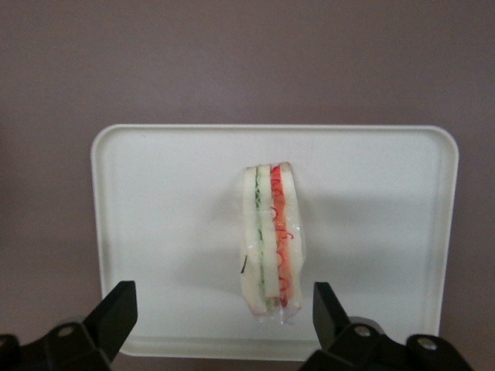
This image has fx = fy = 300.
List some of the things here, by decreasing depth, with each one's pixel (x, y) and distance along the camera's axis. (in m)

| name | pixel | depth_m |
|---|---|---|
| white plastic tray | [376, 202] | 0.312 |
| wrapped sandwich | [272, 253] | 0.275 |

